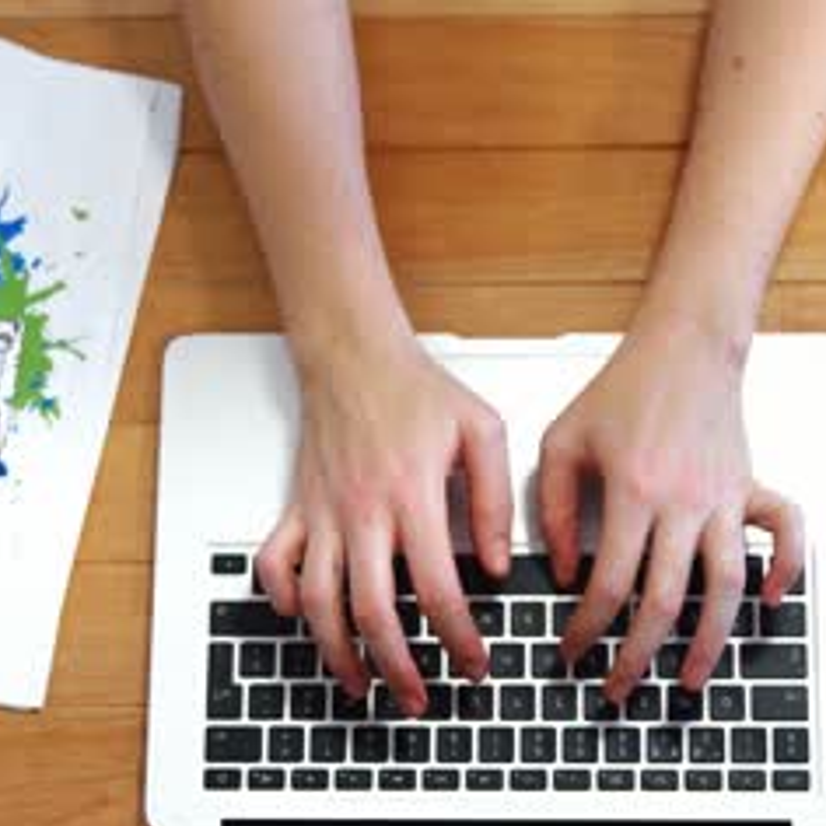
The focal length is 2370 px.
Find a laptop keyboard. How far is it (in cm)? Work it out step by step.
Location: (509, 701)
Edge pixels: (208, 701), (803, 701)
Span in the image = 803 − 208 = 595 px
Physical span ≈ 27.1 cm
Distance from the camera = focal length × physical span ÷ span in the image = 2370 × 27.1 ÷ 595 = 107.9 cm
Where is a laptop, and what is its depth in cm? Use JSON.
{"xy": [530, 708], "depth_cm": 107.8}
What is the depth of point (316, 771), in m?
1.08
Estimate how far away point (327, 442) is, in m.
1.09
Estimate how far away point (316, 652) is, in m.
1.09
